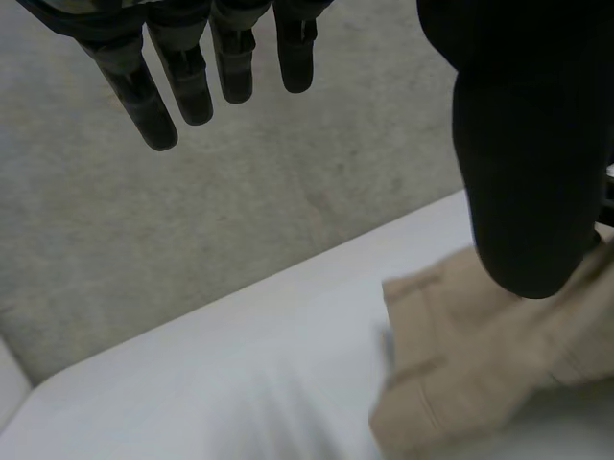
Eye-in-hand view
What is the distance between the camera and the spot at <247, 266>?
73.9cm
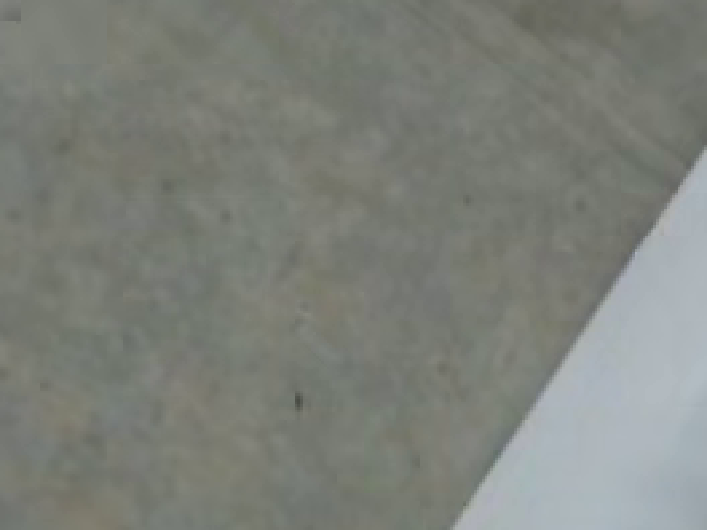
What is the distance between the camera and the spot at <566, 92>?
53.3cm
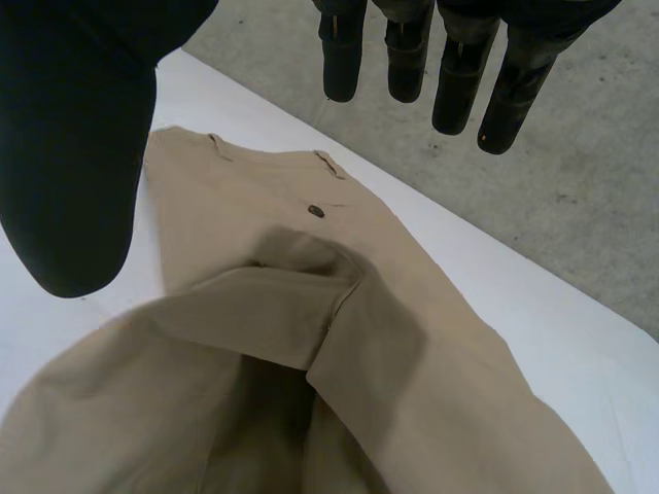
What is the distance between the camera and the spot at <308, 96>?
72.7cm
